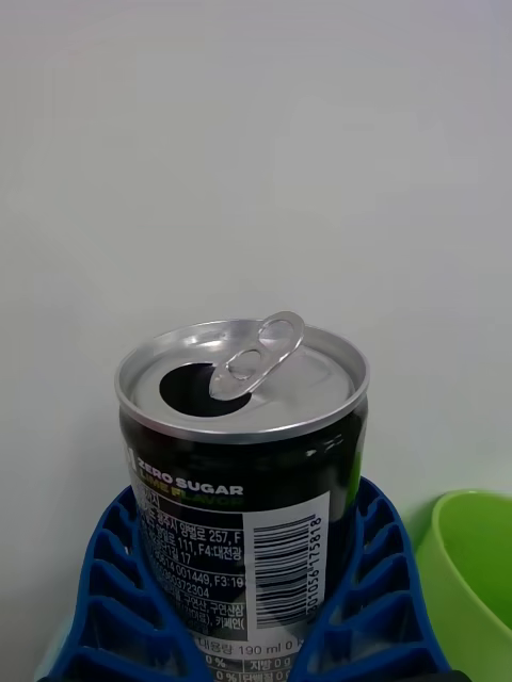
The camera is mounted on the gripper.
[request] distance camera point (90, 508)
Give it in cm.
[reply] 22.0 cm
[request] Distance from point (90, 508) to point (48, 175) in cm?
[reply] 16.4 cm
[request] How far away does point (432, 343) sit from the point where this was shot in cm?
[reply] 26.7 cm
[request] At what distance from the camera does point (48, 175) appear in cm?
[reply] 15.3 cm
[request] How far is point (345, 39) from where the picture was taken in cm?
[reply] 17.3 cm
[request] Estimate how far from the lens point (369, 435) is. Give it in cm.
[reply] 28.1 cm
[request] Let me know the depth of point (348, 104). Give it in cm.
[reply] 18.4 cm
